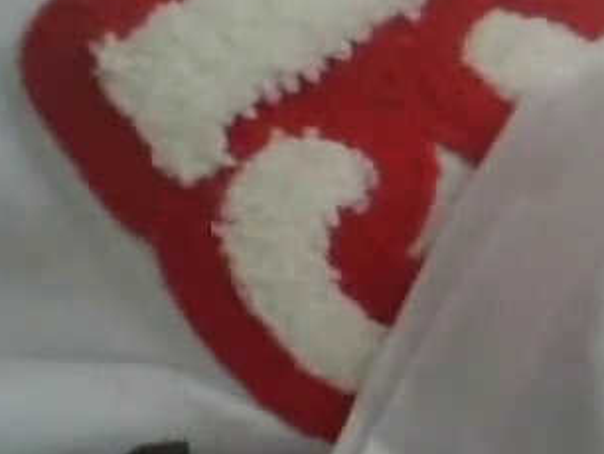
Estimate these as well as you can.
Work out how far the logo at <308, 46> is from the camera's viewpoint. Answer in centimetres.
14 cm.

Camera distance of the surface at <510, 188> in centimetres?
15 cm.

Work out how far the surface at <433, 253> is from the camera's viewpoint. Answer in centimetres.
15 cm.

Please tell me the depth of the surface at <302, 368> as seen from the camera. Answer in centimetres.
16 cm.

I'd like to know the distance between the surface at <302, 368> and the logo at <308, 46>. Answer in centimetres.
5 cm.

